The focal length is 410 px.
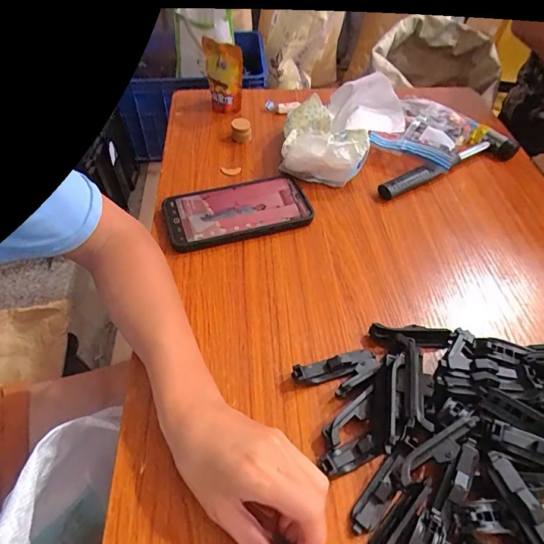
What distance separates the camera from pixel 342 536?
0.274 metres

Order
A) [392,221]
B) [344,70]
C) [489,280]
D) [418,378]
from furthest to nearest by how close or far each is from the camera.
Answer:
[344,70]
[392,221]
[489,280]
[418,378]

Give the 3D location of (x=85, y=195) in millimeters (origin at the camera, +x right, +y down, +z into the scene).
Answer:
(-156, -65, 343)

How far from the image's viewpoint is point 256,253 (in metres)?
0.444

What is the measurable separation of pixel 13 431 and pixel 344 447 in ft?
1.246

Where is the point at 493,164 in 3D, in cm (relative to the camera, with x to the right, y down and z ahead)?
(30.8, -14.9, 56.8)

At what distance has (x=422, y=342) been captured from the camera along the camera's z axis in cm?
36.5

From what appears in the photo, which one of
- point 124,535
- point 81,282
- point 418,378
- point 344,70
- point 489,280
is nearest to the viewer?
point 124,535

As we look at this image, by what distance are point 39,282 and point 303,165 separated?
3.471 feet

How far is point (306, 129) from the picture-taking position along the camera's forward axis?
52.1 centimetres

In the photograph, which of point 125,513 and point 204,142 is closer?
point 125,513

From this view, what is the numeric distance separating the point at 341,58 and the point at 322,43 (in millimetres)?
651

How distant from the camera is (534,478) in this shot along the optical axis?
29.1cm

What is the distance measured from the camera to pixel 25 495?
0.317 metres

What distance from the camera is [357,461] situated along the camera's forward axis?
299 millimetres

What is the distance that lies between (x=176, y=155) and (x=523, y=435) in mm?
489

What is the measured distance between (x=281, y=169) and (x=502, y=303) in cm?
29.6

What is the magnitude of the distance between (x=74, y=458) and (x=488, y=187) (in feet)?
1.900

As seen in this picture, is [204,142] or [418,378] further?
[204,142]

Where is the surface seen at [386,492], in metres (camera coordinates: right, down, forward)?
(0.079, 0.152, 0.282)

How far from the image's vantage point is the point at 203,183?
0.511 m

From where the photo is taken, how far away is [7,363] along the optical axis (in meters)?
0.666

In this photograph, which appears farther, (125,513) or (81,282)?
(81,282)
